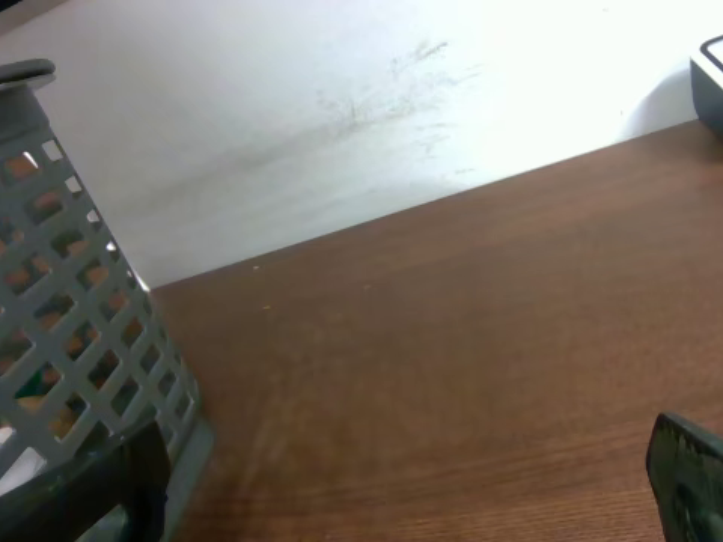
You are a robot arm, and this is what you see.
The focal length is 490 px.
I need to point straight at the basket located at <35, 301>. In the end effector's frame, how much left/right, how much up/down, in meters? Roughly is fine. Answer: Move the gripper 0.20 meters left and 0.05 meters down.
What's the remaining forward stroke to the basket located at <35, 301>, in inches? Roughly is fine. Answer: 6 inches more.
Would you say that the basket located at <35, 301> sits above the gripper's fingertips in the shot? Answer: Yes.
